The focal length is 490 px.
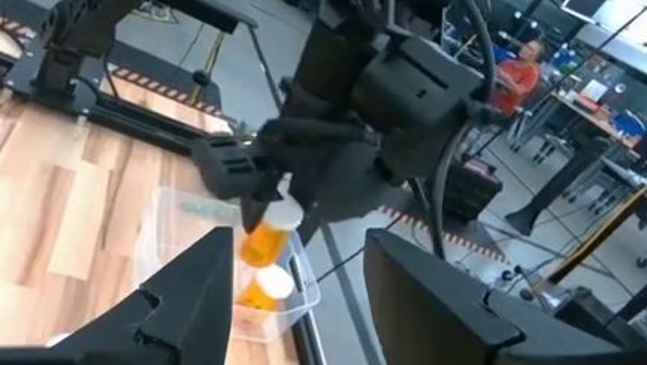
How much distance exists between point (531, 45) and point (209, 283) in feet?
18.92

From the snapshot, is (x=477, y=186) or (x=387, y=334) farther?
(x=477, y=186)

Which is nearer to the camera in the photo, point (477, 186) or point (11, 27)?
point (11, 27)

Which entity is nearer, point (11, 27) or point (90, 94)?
point (90, 94)

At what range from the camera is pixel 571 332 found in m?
0.07

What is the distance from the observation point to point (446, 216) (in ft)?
12.63

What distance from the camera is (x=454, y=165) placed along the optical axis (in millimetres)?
3644

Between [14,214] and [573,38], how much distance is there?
5.92 m

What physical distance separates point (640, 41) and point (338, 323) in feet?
16.64

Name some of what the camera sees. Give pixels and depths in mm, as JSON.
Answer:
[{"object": "bottle", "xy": [266, 240], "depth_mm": 470}]

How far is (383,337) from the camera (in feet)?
0.32

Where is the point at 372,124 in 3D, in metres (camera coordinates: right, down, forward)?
(0.031, -0.038, 0.323)

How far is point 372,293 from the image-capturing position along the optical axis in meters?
0.10

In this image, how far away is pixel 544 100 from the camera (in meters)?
5.65

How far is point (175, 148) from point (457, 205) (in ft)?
10.88

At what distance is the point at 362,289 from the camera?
244.3 cm

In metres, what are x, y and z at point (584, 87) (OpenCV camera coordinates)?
(2.799, -1.037, 5.595)

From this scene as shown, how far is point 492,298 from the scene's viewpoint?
7.7 centimetres
